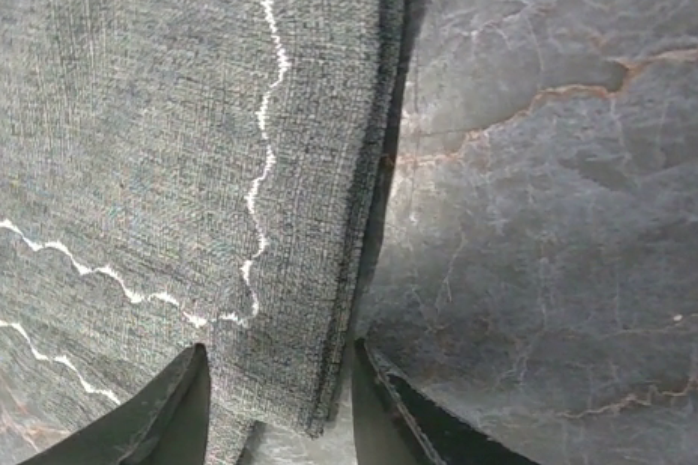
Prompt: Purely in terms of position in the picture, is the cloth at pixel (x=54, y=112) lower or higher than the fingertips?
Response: Higher

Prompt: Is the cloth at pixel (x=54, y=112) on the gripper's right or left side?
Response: Left

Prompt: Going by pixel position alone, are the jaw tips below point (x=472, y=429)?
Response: No

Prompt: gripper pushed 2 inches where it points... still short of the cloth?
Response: Yes

